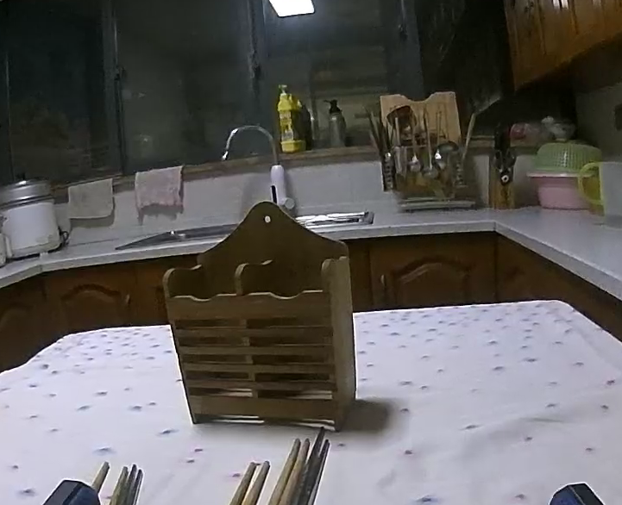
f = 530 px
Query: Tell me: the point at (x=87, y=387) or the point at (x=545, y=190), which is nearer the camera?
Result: The point at (x=87, y=387) is in front.
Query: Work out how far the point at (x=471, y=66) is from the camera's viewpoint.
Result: The point at (x=471, y=66) sits about 2.01 meters away.
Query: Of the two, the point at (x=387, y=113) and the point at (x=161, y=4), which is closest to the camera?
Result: The point at (x=387, y=113) is nearer.
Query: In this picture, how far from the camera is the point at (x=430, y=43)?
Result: Around 2.03 meters.
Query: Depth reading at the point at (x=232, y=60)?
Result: About 2.13 meters from the camera.
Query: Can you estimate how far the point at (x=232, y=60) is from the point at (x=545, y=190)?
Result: Approximately 1.34 meters.
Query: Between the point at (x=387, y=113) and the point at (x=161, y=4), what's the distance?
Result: Looks like 1.16 meters.
